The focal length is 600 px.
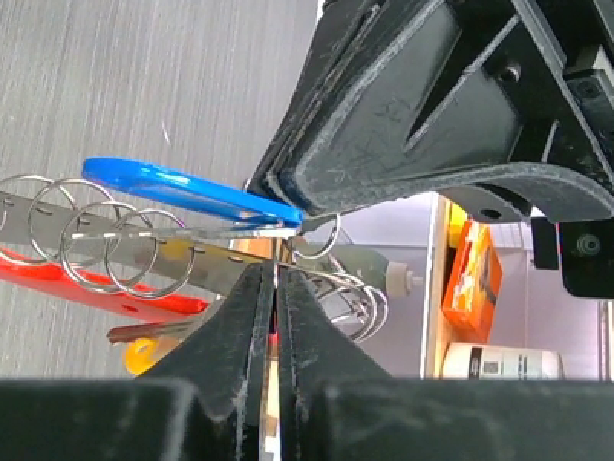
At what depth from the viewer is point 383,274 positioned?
0.746 metres

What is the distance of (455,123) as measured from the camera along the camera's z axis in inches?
6.34

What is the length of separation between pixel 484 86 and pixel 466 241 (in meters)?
0.472

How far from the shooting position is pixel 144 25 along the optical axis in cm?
56.7

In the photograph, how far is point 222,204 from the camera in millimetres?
119

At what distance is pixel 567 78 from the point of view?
0.171m

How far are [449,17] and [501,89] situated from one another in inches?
1.12

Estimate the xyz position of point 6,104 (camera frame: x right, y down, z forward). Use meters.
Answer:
(-0.222, -0.093, 0.428)

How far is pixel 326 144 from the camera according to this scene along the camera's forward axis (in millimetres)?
134

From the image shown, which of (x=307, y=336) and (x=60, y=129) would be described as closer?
(x=307, y=336)

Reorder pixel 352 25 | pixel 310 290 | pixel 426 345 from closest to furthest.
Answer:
pixel 310 290 < pixel 352 25 < pixel 426 345

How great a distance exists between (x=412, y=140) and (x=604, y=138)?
0.070 meters

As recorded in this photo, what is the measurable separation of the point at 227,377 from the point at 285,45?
2.694 feet

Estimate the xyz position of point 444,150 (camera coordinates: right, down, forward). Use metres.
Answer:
(0.036, -0.021, 0.160)

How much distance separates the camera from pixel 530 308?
71.1 centimetres

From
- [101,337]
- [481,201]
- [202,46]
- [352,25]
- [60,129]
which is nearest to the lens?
[352,25]

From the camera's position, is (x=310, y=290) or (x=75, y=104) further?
(x=75, y=104)

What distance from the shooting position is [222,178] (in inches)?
27.65

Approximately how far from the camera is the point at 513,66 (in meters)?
0.166

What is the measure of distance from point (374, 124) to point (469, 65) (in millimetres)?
35

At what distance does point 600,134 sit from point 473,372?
441 millimetres

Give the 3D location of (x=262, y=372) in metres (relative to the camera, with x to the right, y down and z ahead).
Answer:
(-0.006, 0.019, 0.082)

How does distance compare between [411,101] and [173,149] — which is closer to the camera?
[411,101]
